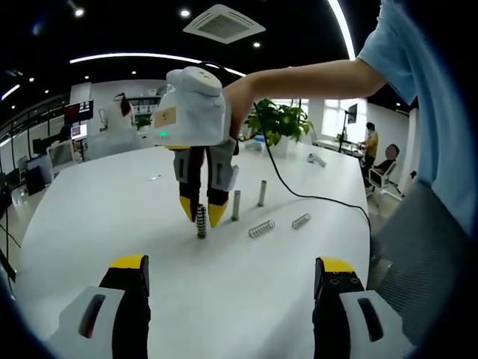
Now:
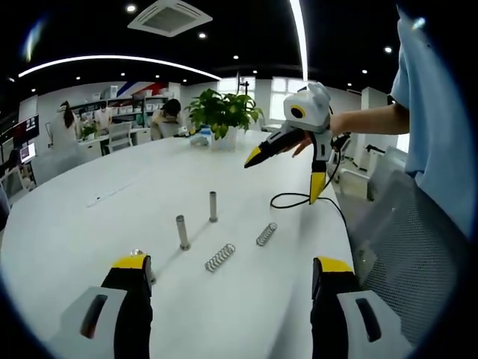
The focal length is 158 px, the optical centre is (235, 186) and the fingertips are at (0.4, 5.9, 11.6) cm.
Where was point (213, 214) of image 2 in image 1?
[261, 200]
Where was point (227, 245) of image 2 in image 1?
[269, 221]
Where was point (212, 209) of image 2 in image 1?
[261, 195]
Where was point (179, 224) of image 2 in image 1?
[236, 197]
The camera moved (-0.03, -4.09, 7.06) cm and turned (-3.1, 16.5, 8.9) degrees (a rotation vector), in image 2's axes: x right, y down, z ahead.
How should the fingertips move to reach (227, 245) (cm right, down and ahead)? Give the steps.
Match in image 1: (269, 221)
Lens distortion: small
Corrected for the turn = (269, 221) rotated by (3.1, -16.5, -8.9) degrees = (227, 209)
Shift in y = 209 − 245 = -36 px
Pixels from centre = 209 − 186 = 23 px
Depth = (focal length × move down − pixels from centre × move ahead) / shift = (158 × (-4.09) − 23 × 7.06) / (-36) = (-646.22 − 162.38) / (-36) = -808.6 / (-36) = 22.5 cm
Right of the camera ≈ -1.2 cm
Down from the camera ≈ 8.9 cm
Offset = (right, down, depth) − fingertips = (-1.2, 8.9, 22.5) − (0.4, 5.9, 11.6) = (-1.6, 3.0, 10.9) cm
Between the fingers? no
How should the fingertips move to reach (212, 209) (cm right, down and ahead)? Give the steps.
Match in image 1: (261, 195)
Lens distortion: small
Corrected for the turn = (261, 195) rotated by (3.1, -16.5, -8.9) degrees = (216, 186)
Shift in y = 186 − 209 = -23 px
Pixels from centre = 186 − 186 = 0 px
Depth = (focal length × move down − pixels from centre × move ahead) / shift = (158 × (-4.09) − 0 × 7.06) / (-23) = (-646.22 − 0) / (-23) = -646.22 / (-23) = 28.1 cm
Right of the camera = (x − centre x) × depth / focal length = (212 − 235) × 28.1 / 158 = -4.1 cm
Down from the camera = (y − centre y) × depth / focal length = (209 − 186) × 28.1 / 158 = 4.1 cm
Offset = (right, down, depth) − fingertips = (-4.1, 4.1, 28.1) − (0.4, 5.9, 11.6) = (-4.5, -1.8, 16.5) cm
Between the fingers? no
